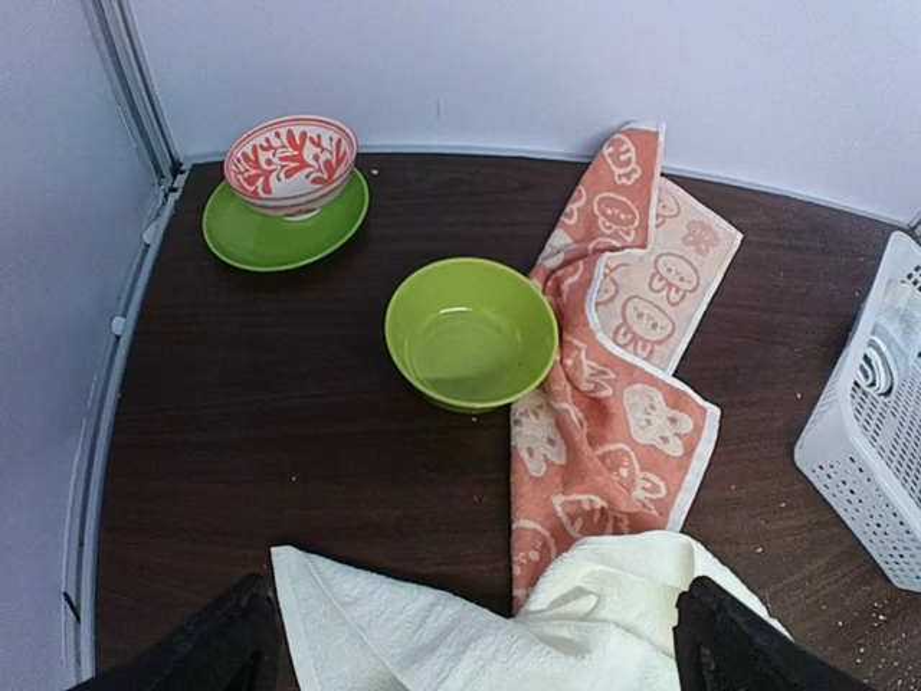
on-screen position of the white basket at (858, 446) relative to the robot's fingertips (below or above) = above
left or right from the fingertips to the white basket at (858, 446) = right
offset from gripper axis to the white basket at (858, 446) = right by 0.26m; down by 0.07m
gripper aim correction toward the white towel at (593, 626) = right by 0.07m; down by 0.16m
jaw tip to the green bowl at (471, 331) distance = 0.27m
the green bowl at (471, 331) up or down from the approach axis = down
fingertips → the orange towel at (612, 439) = 0.25m
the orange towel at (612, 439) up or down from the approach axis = down
